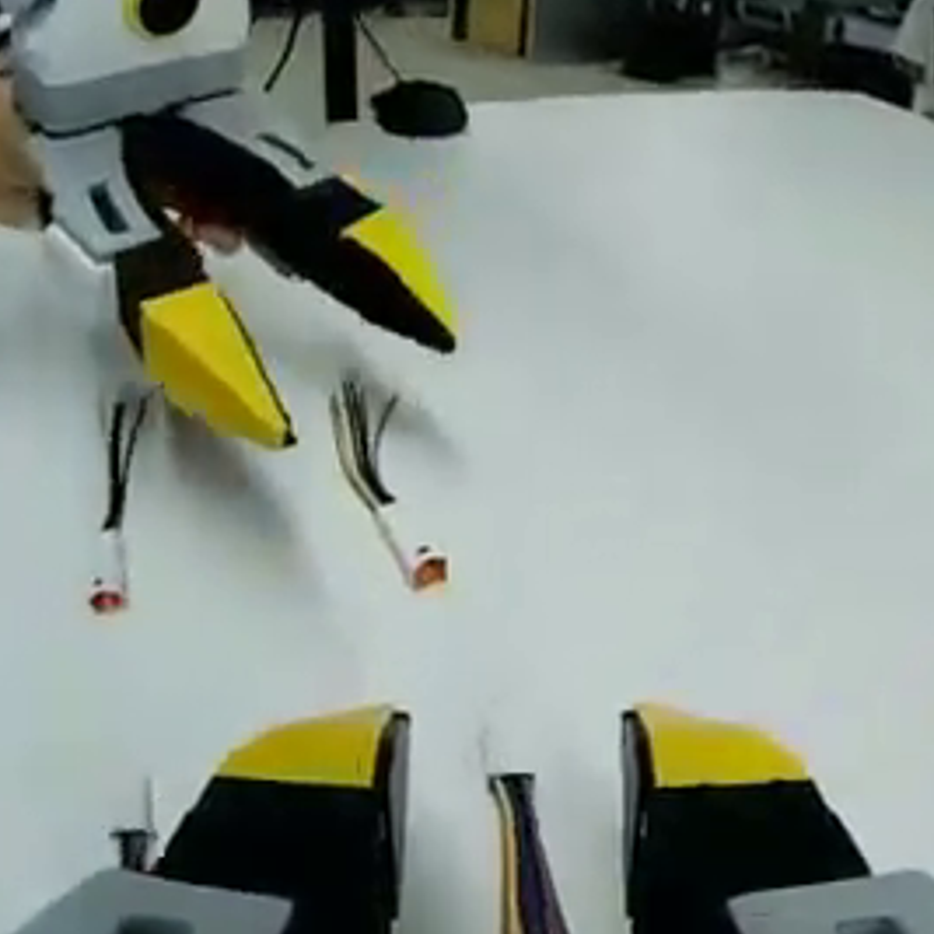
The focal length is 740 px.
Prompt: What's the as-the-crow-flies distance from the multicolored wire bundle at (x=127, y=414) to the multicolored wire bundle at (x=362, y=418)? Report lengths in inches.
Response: Approximately 3.6 in.

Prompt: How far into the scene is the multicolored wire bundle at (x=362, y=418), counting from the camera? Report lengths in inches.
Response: Approximately 10.1 in.

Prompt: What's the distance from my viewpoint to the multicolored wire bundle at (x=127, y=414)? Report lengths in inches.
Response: Approximately 9.9 in.

